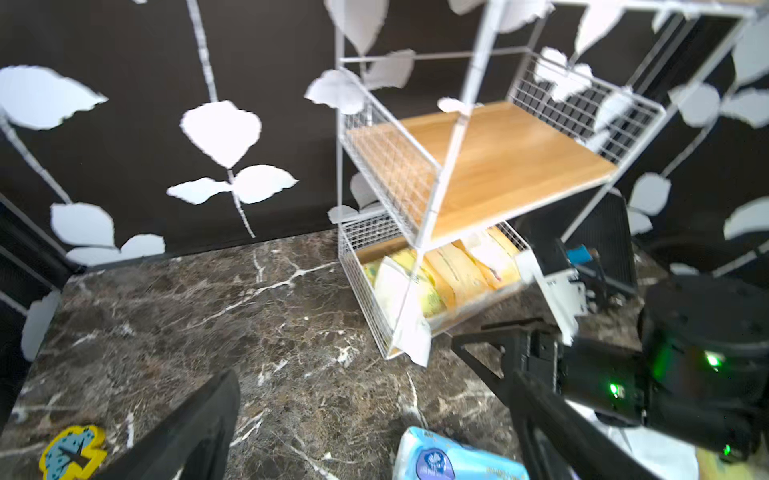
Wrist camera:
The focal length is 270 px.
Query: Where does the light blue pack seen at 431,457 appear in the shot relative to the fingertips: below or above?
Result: Below
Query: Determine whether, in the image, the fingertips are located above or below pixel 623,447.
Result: Above
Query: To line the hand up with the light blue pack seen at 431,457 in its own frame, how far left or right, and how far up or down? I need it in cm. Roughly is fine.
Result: 6 cm to the right; 26 cm down
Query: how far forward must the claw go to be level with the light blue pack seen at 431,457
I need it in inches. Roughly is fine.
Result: Around 4 in
